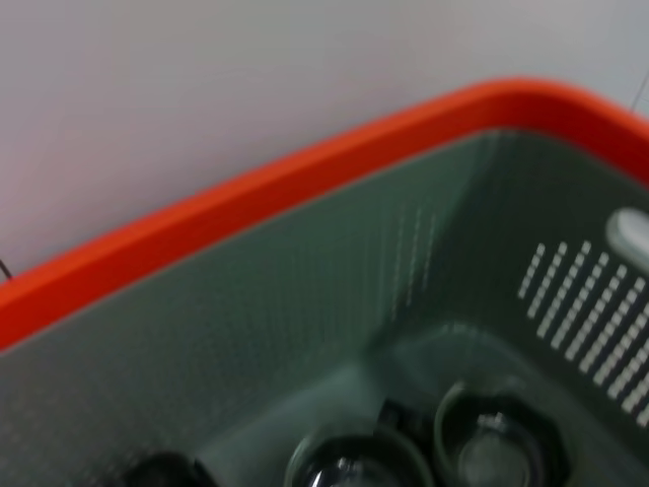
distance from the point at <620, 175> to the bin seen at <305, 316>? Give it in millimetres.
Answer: 165 millimetres
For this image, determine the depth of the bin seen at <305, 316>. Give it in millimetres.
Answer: 329 millimetres
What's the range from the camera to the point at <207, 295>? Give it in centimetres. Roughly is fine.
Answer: 27 centimetres
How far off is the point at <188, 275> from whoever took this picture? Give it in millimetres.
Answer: 256 millimetres
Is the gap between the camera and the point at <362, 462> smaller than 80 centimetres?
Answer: Yes
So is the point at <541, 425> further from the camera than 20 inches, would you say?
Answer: No
